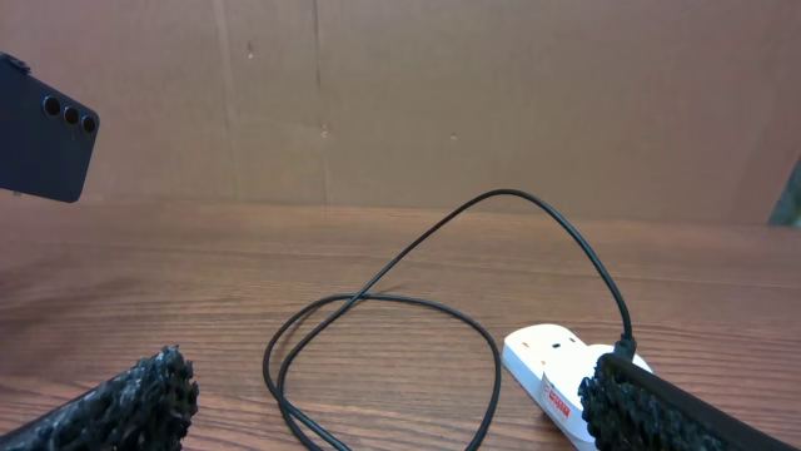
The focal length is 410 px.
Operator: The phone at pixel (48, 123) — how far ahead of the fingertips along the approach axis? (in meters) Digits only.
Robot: 0.208
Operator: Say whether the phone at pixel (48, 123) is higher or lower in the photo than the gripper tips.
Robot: higher
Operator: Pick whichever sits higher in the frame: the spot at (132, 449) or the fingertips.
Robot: the fingertips
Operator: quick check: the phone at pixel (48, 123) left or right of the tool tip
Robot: left
